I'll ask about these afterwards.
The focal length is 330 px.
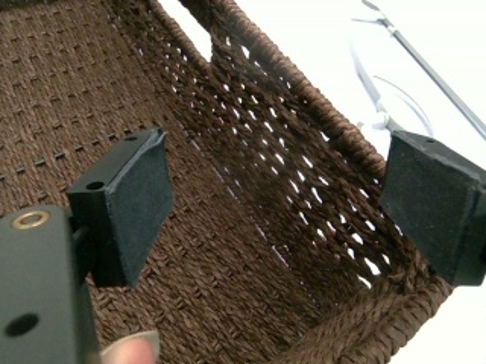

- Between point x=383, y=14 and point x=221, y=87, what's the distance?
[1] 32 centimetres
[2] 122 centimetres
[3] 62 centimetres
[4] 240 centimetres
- 1
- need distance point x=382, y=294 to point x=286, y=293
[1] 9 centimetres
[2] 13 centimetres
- 1
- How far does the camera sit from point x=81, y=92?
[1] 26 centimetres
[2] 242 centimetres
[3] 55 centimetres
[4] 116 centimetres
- 1
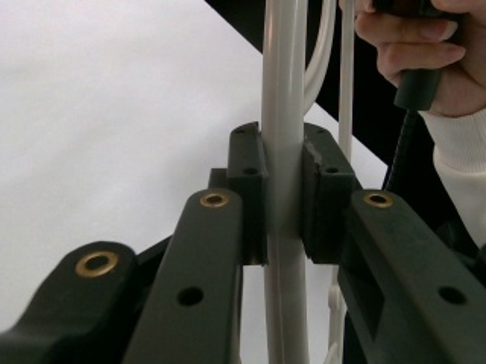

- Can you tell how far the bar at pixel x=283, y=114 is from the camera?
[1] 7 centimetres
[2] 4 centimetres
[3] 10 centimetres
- 3
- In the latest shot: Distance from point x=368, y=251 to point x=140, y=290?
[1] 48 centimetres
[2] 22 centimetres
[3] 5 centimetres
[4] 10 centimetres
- 3
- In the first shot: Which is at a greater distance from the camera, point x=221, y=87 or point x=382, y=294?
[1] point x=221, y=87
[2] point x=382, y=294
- 1
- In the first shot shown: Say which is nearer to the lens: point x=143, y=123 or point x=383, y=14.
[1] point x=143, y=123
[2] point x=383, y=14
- 1
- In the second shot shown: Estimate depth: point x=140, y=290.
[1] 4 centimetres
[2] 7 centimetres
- 2
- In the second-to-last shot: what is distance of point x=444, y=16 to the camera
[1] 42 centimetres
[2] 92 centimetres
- 1
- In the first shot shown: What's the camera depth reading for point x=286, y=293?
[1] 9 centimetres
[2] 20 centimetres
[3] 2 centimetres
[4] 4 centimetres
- 2
